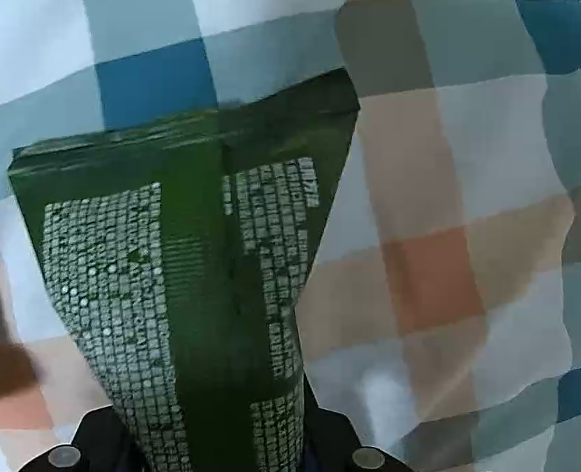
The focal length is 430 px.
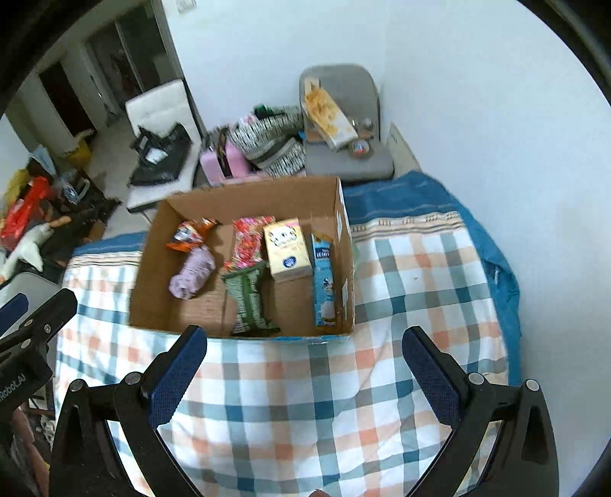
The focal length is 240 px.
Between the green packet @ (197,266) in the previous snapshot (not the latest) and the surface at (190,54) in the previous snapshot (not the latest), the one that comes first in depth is the green packet @ (197,266) in the previous snapshot (not the latest).
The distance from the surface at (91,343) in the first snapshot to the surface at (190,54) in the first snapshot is 95 mm.
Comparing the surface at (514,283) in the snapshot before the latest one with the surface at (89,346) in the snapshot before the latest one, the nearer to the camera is the surface at (89,346) in the snapshot before the latest one.
